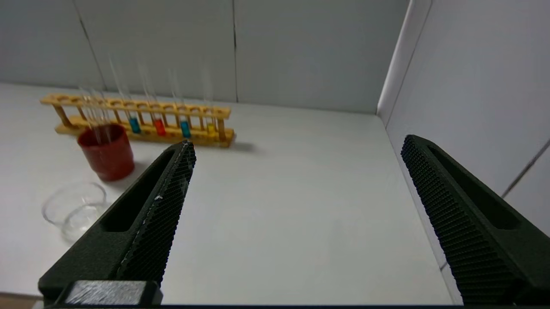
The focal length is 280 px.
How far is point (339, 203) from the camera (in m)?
0.540
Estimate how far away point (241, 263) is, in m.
0.427
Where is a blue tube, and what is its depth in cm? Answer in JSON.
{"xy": [134, 123], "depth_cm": 63.4}
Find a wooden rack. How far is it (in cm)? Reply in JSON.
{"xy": [218, 137], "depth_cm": 65.1}
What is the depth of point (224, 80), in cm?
77.4
